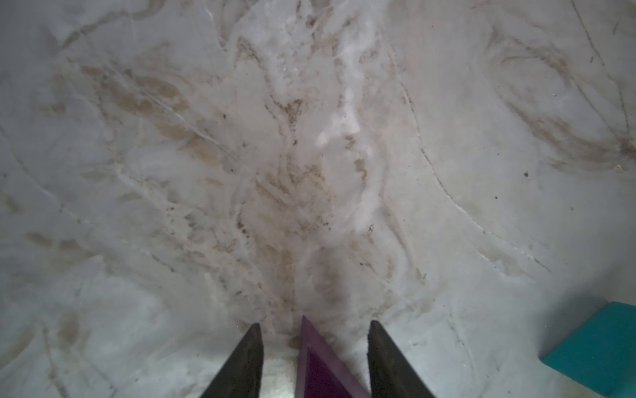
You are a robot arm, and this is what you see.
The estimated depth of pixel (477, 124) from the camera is 125 mm.
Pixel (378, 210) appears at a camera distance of 117 mm.
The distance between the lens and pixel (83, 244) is 100 mm.
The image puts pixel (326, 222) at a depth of 113 mm.
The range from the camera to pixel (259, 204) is 110 mm.
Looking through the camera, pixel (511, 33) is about 131 mm away.
